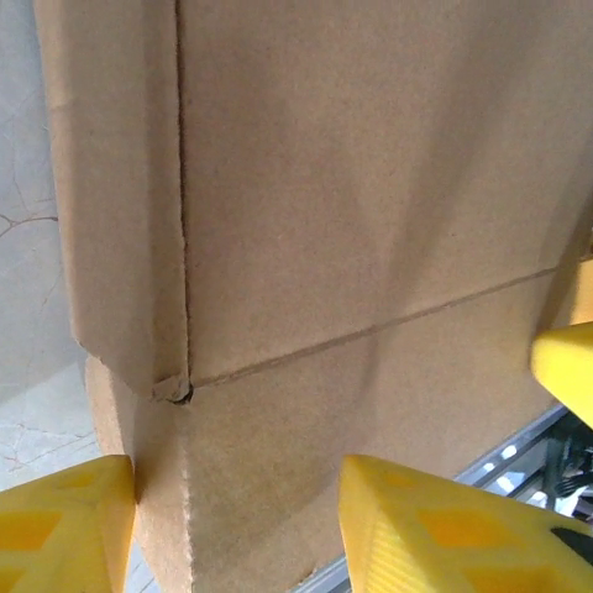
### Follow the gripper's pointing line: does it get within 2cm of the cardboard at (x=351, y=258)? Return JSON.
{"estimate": false}

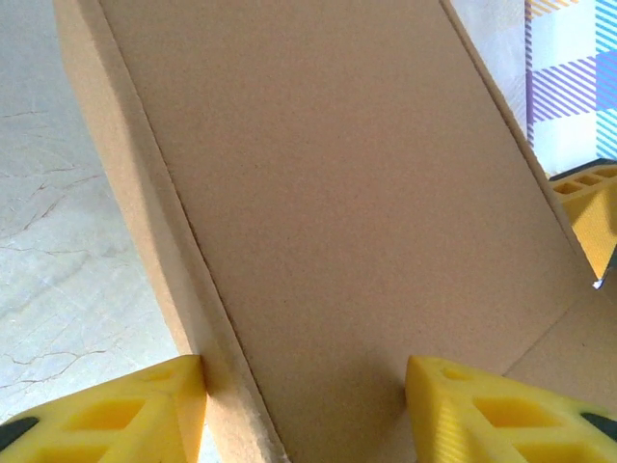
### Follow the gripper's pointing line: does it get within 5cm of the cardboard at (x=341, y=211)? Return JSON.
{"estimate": true}

